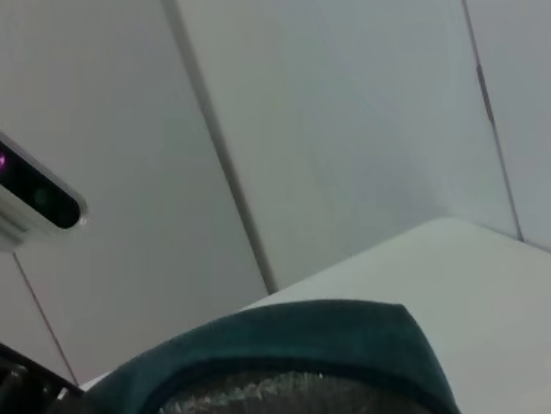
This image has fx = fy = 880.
For this image, determine the depth of the spot at pixel x=123, y=238.
a: 1.41 metres
b: 0.69 metres
c: 0.34 metres
d: 0.16 metres
-> a
For this image, determine the depth of the spot at pixel x=106, y=218.
a: 2.16 metres
b: 1.40 metres
-> b
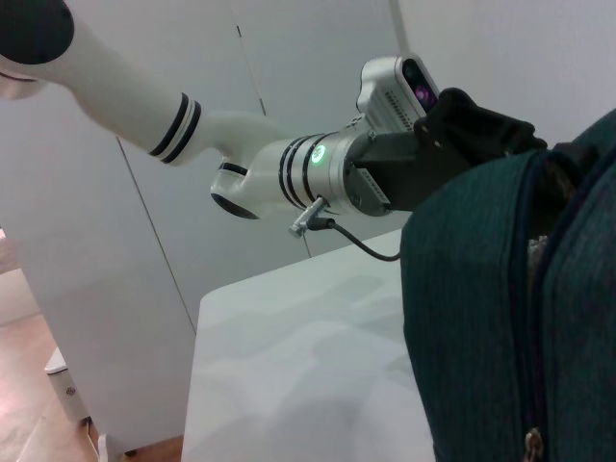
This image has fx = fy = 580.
For this image, determine the depth of the spot at pixel x=366, y=41.
a: 1.36 metres
b: 2.68 metres
-> a
For this image, determine the depth of the spot at pixel x=414, y=32.
a: 0.82 metres
b: 1.29 metres
-> b
